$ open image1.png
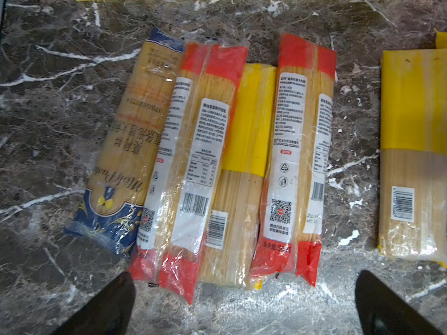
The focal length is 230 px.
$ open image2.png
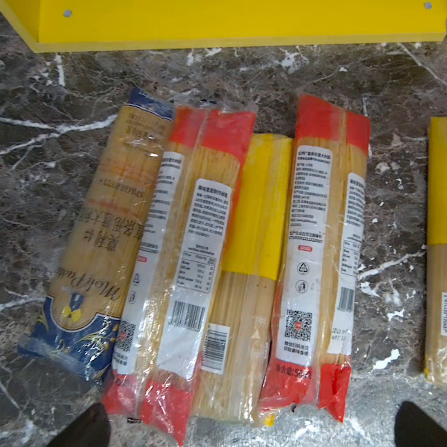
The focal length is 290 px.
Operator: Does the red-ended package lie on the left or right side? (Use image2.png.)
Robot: right
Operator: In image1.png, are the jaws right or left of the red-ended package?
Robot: left
